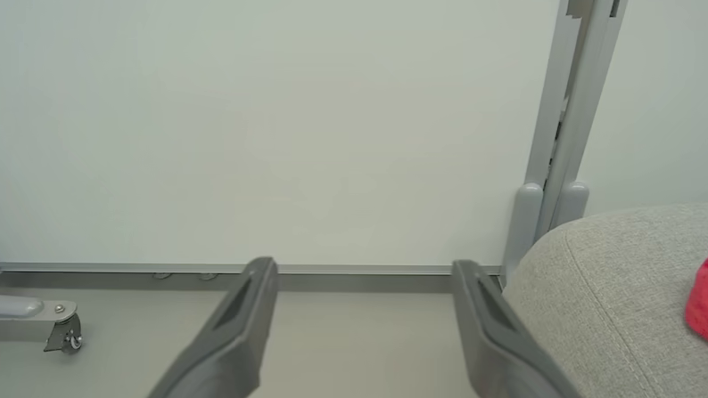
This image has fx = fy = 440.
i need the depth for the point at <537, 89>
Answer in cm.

~59.3 centimetres.

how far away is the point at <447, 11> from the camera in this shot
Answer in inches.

~21.7 inches.

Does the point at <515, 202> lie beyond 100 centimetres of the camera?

No.

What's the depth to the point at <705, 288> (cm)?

~26.2 centimetres.

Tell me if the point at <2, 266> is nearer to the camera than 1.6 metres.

Yes.

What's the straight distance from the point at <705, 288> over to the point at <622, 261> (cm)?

~7.0 centimetres.

